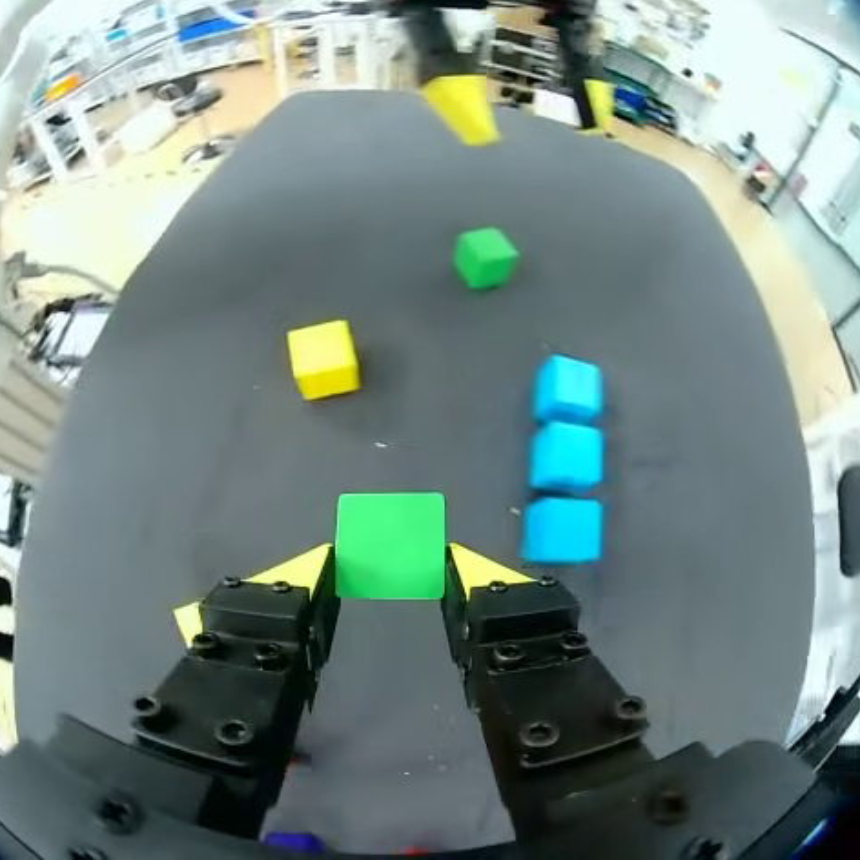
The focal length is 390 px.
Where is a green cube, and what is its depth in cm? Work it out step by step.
Position in the image: (392, 543)
Edges: (334, 545), (445, 545)
Apparent span = 445 - 334 = 111 px
Physical span ~ 3.0 cm
Distance = focal length * physical span / apparent span = 390 * 3.0 / 111 = 10.5 cm
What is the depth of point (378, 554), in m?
0.098
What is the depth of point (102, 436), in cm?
20.2
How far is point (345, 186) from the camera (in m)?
0.310
